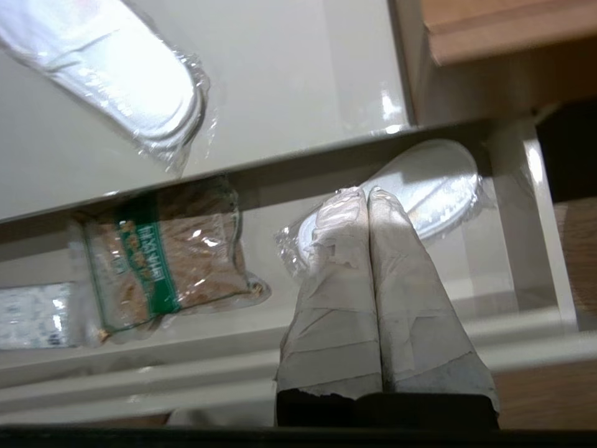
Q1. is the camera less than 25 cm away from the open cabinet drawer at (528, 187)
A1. No.

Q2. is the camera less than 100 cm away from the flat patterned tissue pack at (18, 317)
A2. Yes.

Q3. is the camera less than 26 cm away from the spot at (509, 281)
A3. No.

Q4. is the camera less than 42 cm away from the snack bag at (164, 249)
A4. No.

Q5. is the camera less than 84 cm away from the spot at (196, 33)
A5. Yes.

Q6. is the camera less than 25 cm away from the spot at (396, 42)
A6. No.

